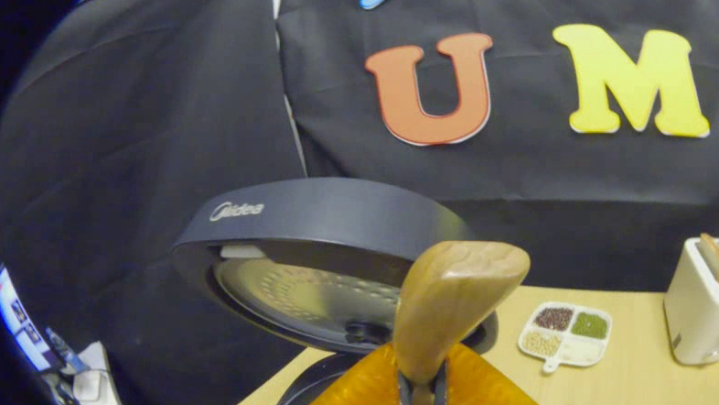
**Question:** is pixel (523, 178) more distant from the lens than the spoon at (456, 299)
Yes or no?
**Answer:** yes

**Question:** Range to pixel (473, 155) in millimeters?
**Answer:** approximately 627 mm

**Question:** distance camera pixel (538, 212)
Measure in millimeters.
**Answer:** approximately 578 mm

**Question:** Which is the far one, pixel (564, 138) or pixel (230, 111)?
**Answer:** pixel (230, 111)

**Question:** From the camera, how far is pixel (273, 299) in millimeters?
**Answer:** approximately 226 mm

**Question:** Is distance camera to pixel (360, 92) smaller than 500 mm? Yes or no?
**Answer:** no

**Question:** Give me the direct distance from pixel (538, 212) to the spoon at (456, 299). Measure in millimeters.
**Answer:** approximately 626 mm

